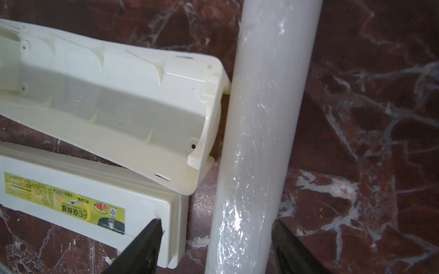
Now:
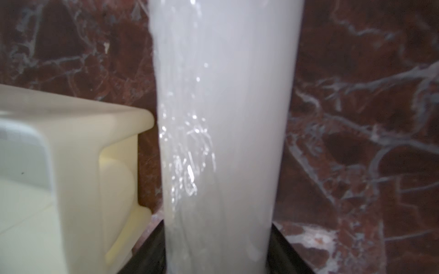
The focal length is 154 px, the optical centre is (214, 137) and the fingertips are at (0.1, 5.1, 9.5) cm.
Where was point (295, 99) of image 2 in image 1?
[333, 82]
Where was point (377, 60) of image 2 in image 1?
[390, 60]
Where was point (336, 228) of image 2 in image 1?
[358, 181]
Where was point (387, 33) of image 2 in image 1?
[396, 44]
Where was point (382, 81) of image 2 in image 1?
[393, 73]
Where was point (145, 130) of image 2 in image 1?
[227, 94]
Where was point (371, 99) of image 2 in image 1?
[386, 85]
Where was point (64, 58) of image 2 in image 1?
[175, 46]
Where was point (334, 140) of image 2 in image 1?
[359, 112]
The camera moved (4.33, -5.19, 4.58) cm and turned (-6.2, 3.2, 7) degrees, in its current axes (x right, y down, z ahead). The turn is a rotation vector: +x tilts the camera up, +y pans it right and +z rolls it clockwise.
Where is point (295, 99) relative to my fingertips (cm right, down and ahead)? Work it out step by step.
Match in image 1: (333, 82)
Lens distortion: small
With the camera's turn undone = (333, 82) rotated by (6.2, -3.2, -7) degrees = (317, 51)
Disparity in y = 51 − 99 = -48 px
Pixels from centre = 51 − 137 = -86 px
Depth = (focal length × move down − pixels from centre × move ahead) / disparity = (154 × (-5.19) − (-86) × 4.58) / (-48) = (-799.26 − (-393.88)) / (-48) = -405.38 / (-48) = 8.4 cm
Right of the camera = (x − centre x) × depth / focal length = (295 − 214) × 8.4 / 154 = 4.4 cm
Down from the camera = (y − centre y) × depth / focal length = (99 − 137) × 8.4 / 154 = -2.1 cm
From the fingertips = (right, down, depth) − fingertips = (4.4, -2.1, 8.4) − (0.1, 5.1, 9.5) = (4.3, -7.2, -1.1) cm
Between the fingers? no
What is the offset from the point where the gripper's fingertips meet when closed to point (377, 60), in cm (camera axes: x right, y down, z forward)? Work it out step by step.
Match in image 1: (390, 60)
Lens distortion: small, but non-square pixels can throw off triangulation
Estimated depth ≈ 8.0 cm
Right of the camera ≈ 8.5 cm
Down from the camera ≈ -3.7 cm
From the fingertips = (right, down, depth) − fingertips = (8.5, -3.7, 8.0) − (0.1, 5.1, 9.5) = (8.4, -8.8, -1.5) cm
Between the fingers? no
